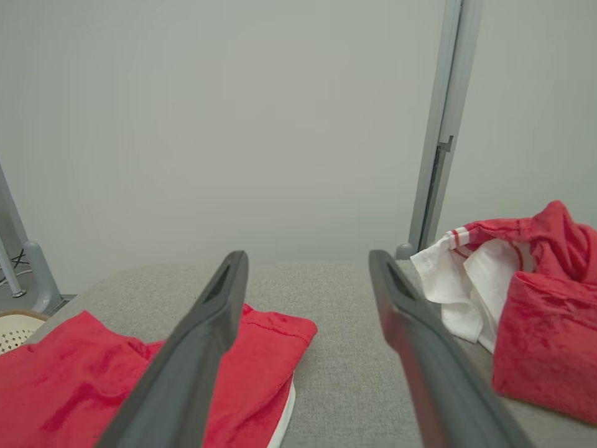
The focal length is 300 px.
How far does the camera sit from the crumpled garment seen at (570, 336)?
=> 0.186 m.
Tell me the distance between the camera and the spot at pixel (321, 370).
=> 0.242 m.
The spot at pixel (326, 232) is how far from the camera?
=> 0.731 m.
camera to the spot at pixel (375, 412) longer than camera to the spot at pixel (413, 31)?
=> No.
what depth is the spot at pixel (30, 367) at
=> 0.209 m.
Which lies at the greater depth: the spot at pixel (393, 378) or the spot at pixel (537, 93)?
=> The spot at pixel (537, 93).
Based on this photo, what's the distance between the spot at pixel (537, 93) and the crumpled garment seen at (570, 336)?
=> 0.613 m.
